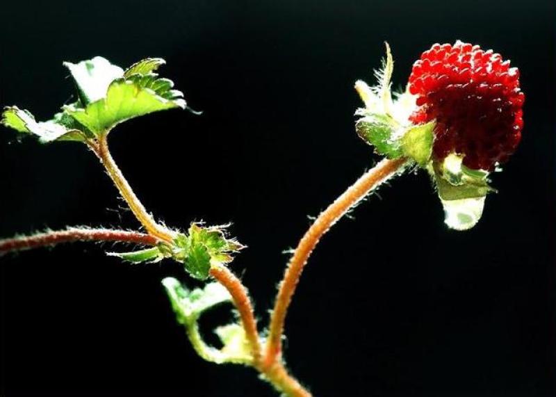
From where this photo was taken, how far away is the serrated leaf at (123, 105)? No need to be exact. Looks like 4in.
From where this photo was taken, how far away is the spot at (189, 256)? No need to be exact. Roughly 4in.
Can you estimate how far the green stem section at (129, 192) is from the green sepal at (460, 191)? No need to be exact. About 1in, straight-line.
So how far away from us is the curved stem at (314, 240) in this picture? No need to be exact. That's 4in.
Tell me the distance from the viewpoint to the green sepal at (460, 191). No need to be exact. That's 4in.
